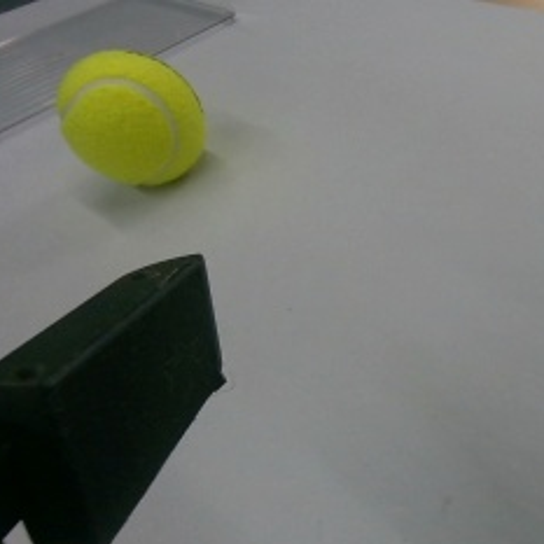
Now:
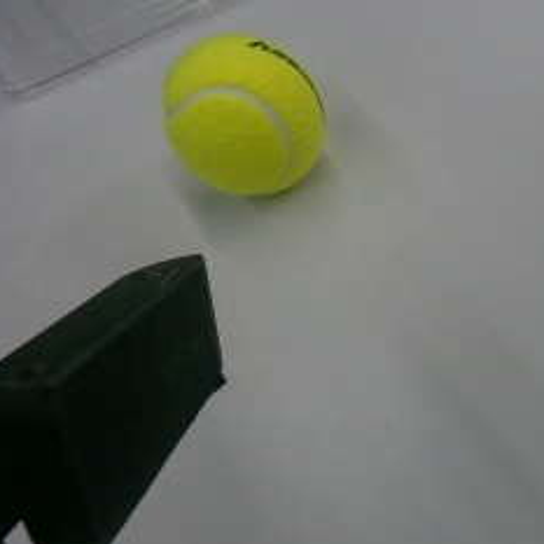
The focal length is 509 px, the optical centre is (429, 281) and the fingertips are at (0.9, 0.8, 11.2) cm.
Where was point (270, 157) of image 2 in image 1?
[156, 133]
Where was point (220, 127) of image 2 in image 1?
[108, 109]
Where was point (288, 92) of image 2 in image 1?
[163, 79]
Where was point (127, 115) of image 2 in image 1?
[31, 164]
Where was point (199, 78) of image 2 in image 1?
[85, 75]
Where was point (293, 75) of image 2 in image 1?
[166, 71]
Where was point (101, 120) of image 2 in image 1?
[7, 172]
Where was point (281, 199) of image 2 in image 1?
[174, 189]
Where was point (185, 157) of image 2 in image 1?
[80, 149]
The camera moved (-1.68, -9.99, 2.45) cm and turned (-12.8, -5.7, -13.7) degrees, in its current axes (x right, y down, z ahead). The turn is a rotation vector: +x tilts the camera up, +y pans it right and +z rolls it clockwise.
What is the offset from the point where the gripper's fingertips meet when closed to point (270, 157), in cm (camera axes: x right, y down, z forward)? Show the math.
Same point in image 1: (156, 133)
Lens distortion: small
Corrected for the turn = (156, 133) rotated by (12.8, 5.7, 13.7) degrees = (251, -51)
Shift in y = -51 - 157 = -208 px
Pixels from centre = -51 - 281 = -332 px
Depth = (focal length × move down - pixels from centre × move ahead) / shift = (509 × (-9.99) - (-332) × 2.45) / (-208) = (-5084.91 - (-813.4)) / (-208) = -4271.51 / (-208) = 20.5 cm
Right of the camera = (x - centre x) × depth / focal length = (270 - 429) × 20.5 / 509 = -6.4 cm
Down from the camera = (y - centre y) × depth / focal length = (157 - 281) × 20.5 / 509 = -5.0 cm
From the fingertips = (right, down, depth) - fingertips = (-6.4, -5.0, 20.5) - (0.9, 0.8, 11.2) = (-7.3, -5.8, 9.3) cm
If I closed now, would that point be between the fingertips? no
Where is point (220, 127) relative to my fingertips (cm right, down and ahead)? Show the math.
Same point in image 1: (108, 109)
Lens distortion: small
Corrected for the turn = (108, 109) rotated by (12.8, 5.7, 13.7) degrees = (206, -89)
Shift in y = -89 - 127 = -216 px
Pixels from centre = -89 - 281 = -370 px
Depth = (focal length × move down - pixels from centre × move ahead) / shift = (509 × (-9.99) - (-370) × 2.45) / (-216) = (-5084.91 - (-906.5)) / (-216) = -4178.41 / (-216) = 19.3 cm
Right of the camera = (x - centre x) × depth / focal length = (220 - 429) × 19.3 / 509 = -7.9 cm
Down from the camera = (y - centre y) × depth / focal length = (127 - 281) × 19.3 / 509 = -5.8 cm
From the fingertips = (right, down, depth) - fingertips = (-7.9, -5.8, 19.3) - (0.9, 0.8, 11.2) = (-8.8, -6.6, 8.1) cm
If I closed now, would that point be between the fingertips? no
